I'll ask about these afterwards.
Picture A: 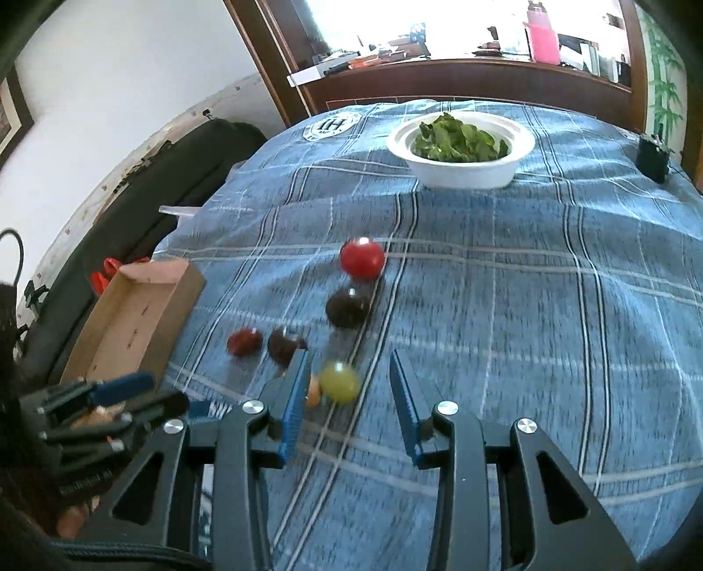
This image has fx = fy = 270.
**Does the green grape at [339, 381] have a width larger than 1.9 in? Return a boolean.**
false

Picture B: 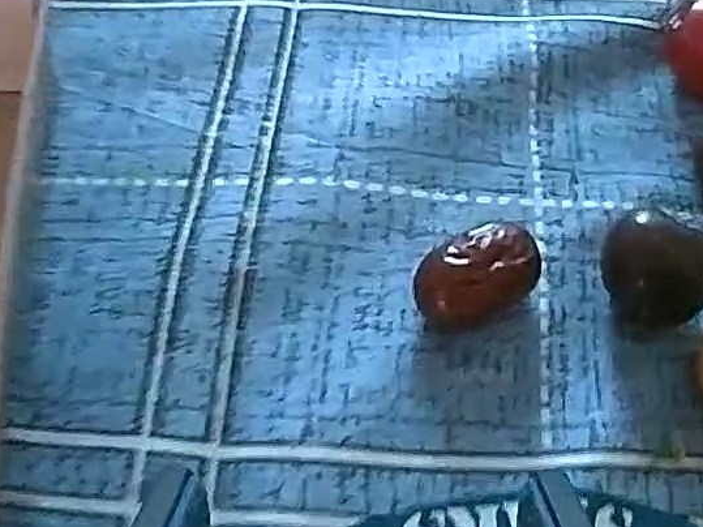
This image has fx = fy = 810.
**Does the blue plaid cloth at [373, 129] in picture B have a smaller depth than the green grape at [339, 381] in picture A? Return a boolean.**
false

